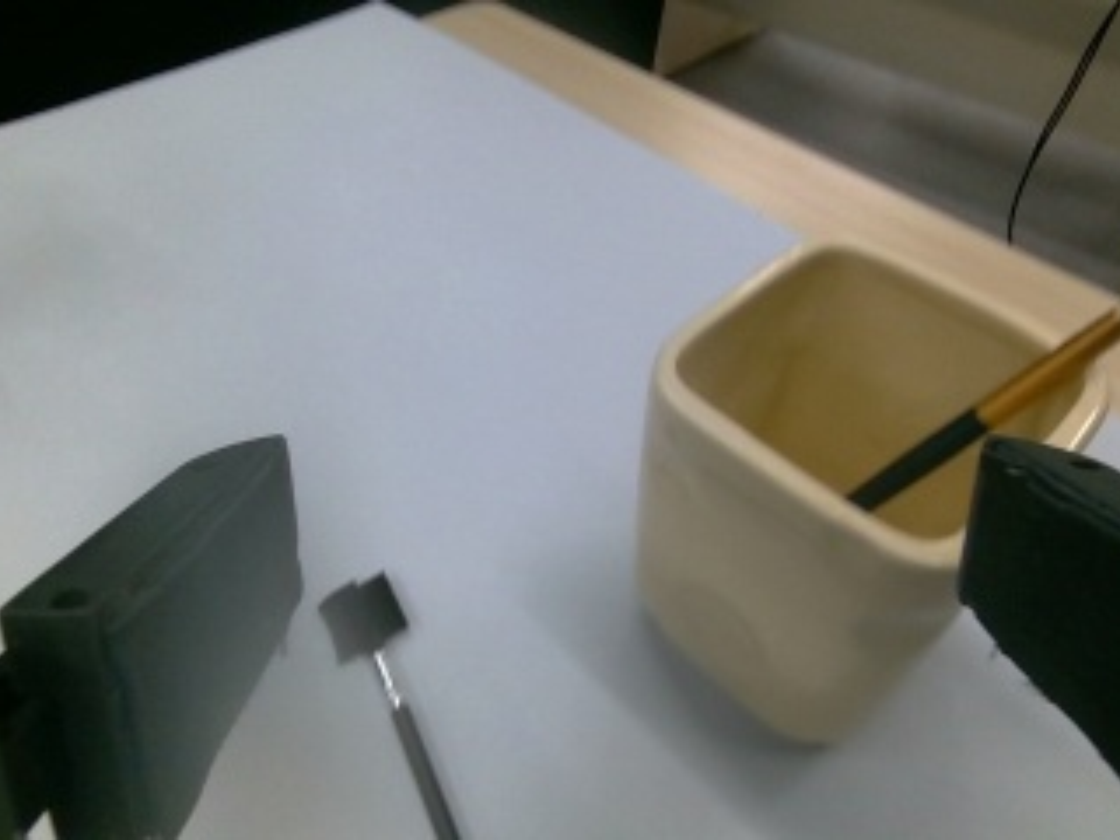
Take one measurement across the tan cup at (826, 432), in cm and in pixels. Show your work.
Real size ≈ 12.9 cm
Endpoints: (733, 694), (889, 259)
Size in the image = √((889 − 733)² + (694 − 259)²) = 462 px
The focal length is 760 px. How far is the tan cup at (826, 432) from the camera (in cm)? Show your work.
Depth = focal length × real size / size in the image = 760 × 12.9 / 462 = 21.2 cm
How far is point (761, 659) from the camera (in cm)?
20.1
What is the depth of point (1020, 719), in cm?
22.9
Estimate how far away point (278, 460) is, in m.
0.086
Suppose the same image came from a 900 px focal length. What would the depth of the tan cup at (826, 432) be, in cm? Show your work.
Depth = focal length × real size / size in the image = 900 × 12.9 / 462 = 25.1 cm
